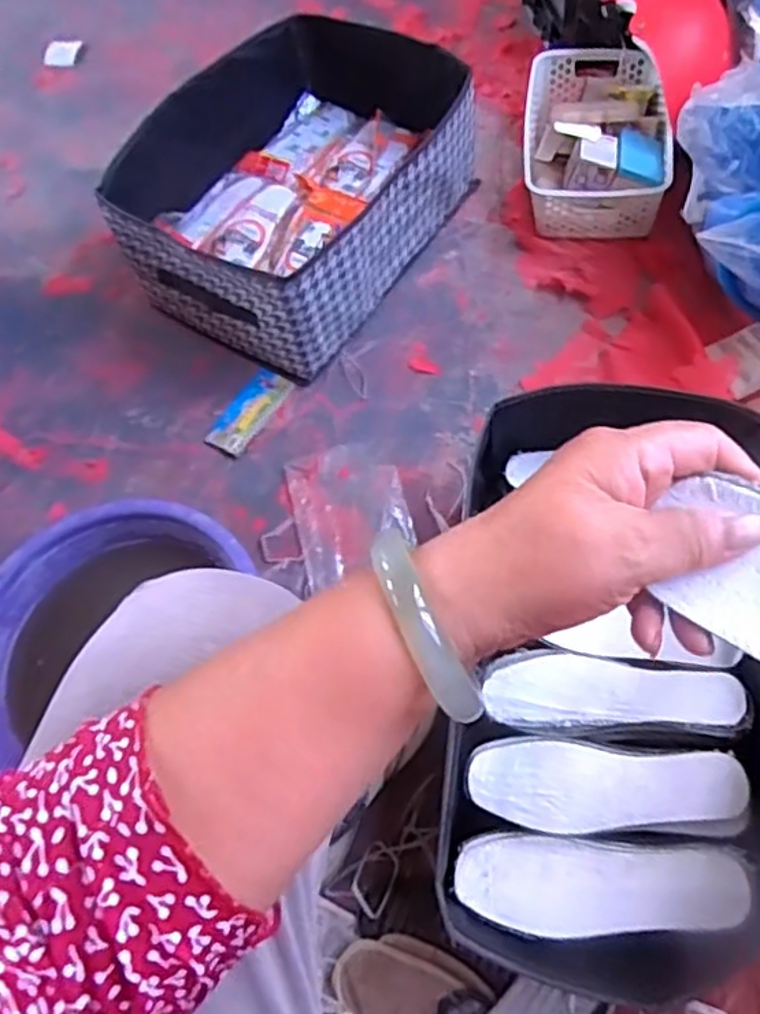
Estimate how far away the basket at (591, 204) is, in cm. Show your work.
Edges: (597, 48), (597, 240)
Real span ≈ 27.5 cm
Apparent span = 240 - 48 = 192 px
Focal length ≈ 770 px
Depth = focal length × real span / apparent span = 770 × 27.5 / 192 = 110.3 cm
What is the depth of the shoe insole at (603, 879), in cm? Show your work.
Edges: (453, 881), (752, 901)
Real span ≈ 23.1 cm
Apparent span = √((752 - 453)² + (901 - 881)²) = 300 px
Depth = focal length × real span / apparent span = 770 × 23.1 / 300 = 59.3 cm
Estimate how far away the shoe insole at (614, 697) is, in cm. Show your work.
Edges: (481, 687), (747, 696)
Real span ≈ 23.4 cm
Apparent span = √((747 - 481)² + (696 - 687)²) = 266 px
Depth = focal length × real span / apparent span = 770 × 23.4 / 266 = 67.7 cm
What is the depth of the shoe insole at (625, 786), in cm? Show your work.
Edges: (466, 779), (750, 802)
Real span ≈ 23.5 cm
Apparent span = √((750 - 466)² + (802 - 779)²) = 285 px
Depth = focal length × real span / apparent span = 770 × 23.5 / 285 = 63.5 cm
